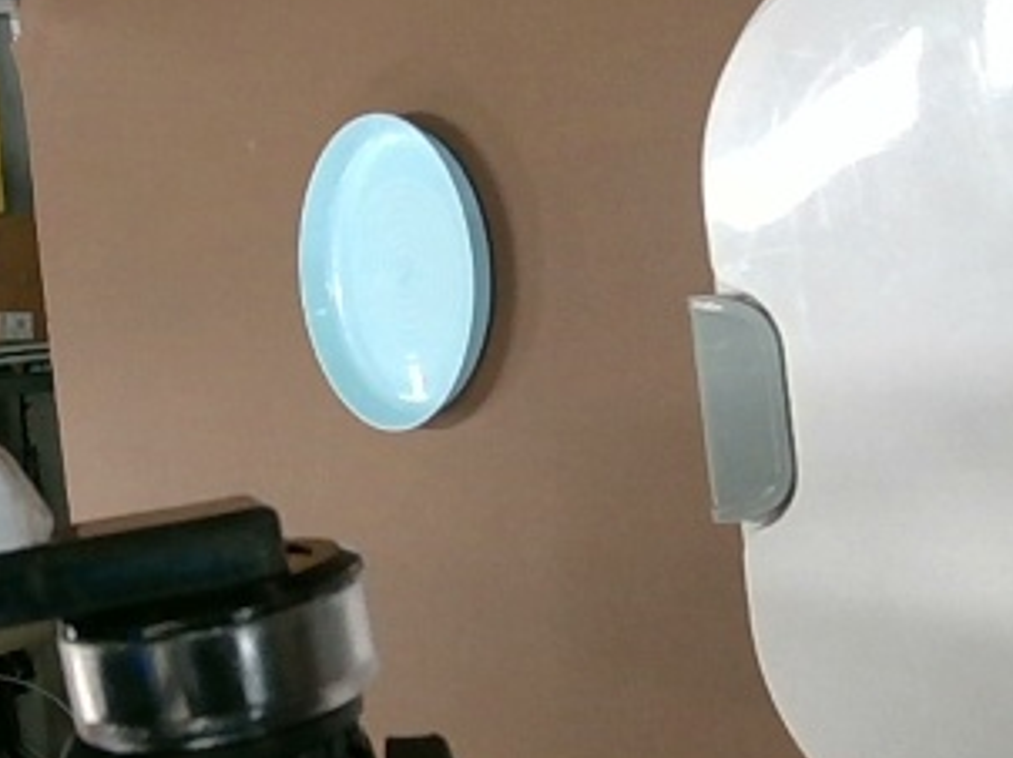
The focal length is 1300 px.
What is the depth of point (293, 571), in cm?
14.4
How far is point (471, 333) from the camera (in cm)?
71.2
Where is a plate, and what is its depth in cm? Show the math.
Pixel: (390, 229)
Endpoints: (395, 119), (395, 430)
Size in the image = 430 - 119 = 311 px
Actual size ≈ 18.5 cm
Distance = focal length × actual size / size in the image = 1300 × 18.5 / 311 = 77.3 cm
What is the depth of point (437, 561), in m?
0.779
